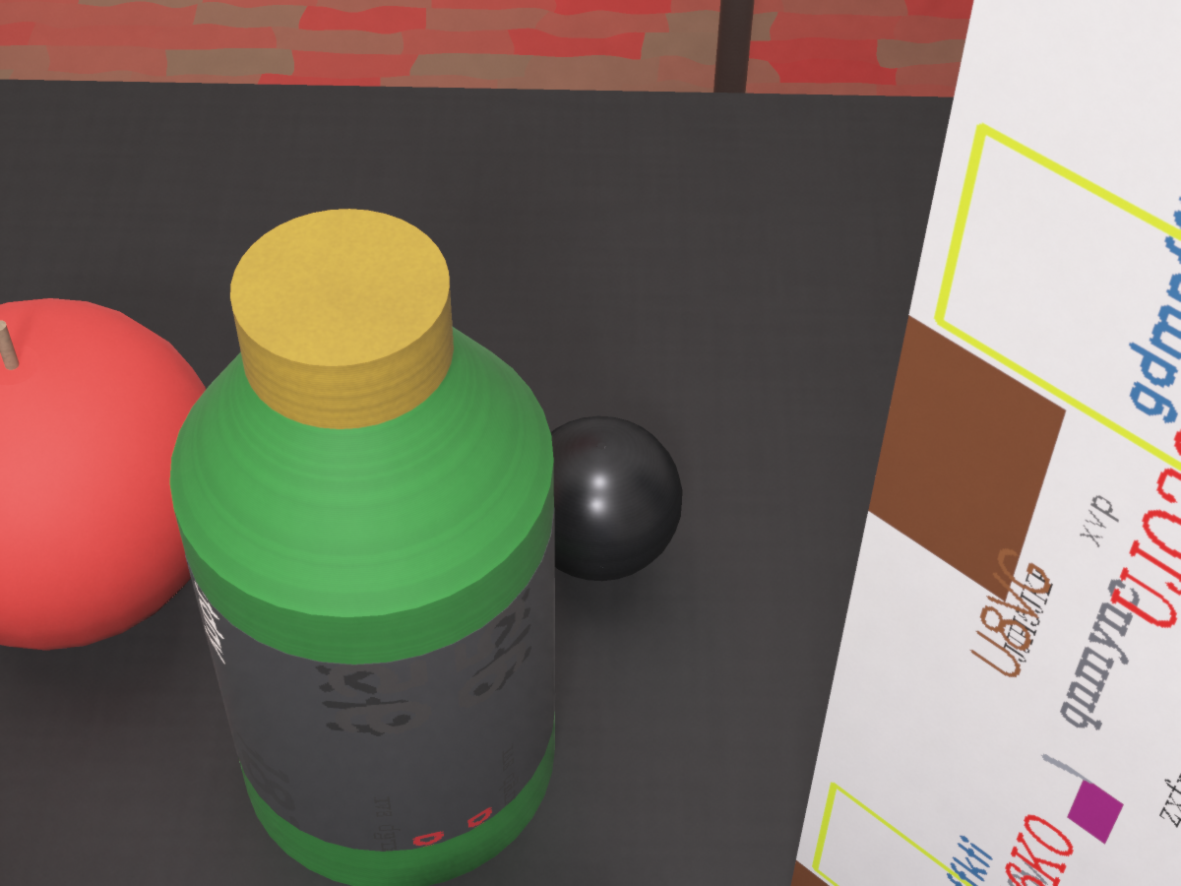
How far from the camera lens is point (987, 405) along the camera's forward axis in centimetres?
21.5

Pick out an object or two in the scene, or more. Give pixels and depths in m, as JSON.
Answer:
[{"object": "bottle", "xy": [373, 557], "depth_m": 0.268}]

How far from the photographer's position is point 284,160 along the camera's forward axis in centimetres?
45.9

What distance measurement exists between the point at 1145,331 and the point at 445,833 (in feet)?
0.575

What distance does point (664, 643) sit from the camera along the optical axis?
1.219 ft

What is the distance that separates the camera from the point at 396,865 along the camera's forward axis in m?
0.331

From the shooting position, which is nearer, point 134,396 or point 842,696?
point 842,696

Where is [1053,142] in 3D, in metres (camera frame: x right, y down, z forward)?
(0.045, -0.029, 0.185)

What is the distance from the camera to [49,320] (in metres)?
0.343

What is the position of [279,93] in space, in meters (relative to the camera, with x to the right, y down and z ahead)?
(-0.078, -0.088, 0.475)

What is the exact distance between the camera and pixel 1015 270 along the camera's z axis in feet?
0.652

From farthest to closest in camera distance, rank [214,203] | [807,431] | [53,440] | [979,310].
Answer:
[214,203], [807,431], [53,440], [979,310]

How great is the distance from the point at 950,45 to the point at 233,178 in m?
1.389

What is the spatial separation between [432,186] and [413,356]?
20.5 cm

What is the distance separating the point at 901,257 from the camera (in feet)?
1.445

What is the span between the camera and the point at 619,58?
1.727 metres

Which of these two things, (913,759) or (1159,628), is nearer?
(1159,628)

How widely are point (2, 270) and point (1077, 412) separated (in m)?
0.298
